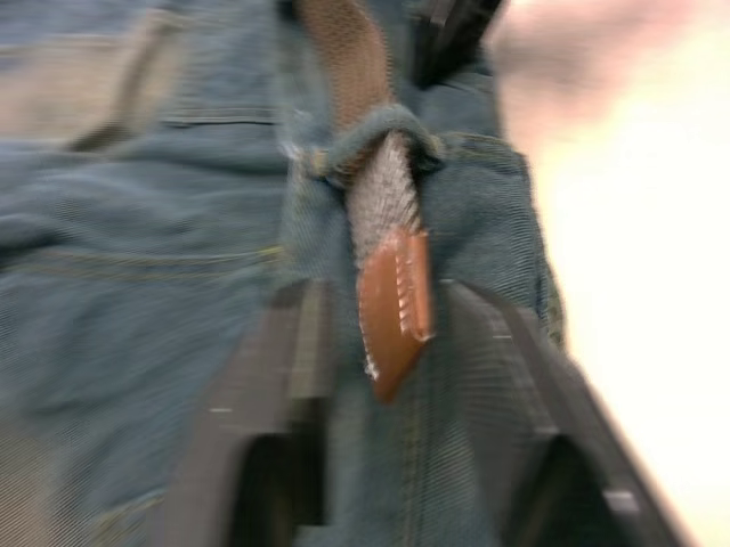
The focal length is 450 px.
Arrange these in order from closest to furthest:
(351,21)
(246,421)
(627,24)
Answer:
(246,421), (351,21), (627,24)

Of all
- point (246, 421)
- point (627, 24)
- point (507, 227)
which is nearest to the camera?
point (246, 421)

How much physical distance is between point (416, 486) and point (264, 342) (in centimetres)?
7.9

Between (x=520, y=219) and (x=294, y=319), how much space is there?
105 millimetres

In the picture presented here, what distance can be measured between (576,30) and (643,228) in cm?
15.3

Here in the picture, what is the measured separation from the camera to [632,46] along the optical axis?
26.6 centimetres

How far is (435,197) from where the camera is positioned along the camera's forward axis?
0.506 ft

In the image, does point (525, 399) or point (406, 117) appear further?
point (406, 117)

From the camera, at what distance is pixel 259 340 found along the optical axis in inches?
2.75

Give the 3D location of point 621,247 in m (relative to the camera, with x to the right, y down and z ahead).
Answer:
(0.119, -0.011, 0.206)

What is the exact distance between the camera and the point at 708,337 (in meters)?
0.179

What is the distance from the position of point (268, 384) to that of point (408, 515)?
0.265 ft

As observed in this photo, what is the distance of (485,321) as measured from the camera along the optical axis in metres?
0.077

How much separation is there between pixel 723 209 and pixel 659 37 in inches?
4.98

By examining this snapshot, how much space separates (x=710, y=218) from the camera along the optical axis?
205 millimetres

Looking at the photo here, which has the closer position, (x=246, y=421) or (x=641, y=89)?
(x=246, y=421)

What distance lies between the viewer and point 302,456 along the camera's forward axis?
6.2cm

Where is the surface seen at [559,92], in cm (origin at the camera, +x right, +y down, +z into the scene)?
(11.4, -10.5, 26.1)

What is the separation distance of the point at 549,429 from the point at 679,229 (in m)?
0.193

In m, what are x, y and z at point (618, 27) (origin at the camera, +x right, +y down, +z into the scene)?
(0.158, -0.152, 0.276)

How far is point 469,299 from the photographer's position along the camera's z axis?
8.7 centimetres

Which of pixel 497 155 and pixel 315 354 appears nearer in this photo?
pixel 315 354

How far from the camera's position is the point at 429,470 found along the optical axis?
0.404ft
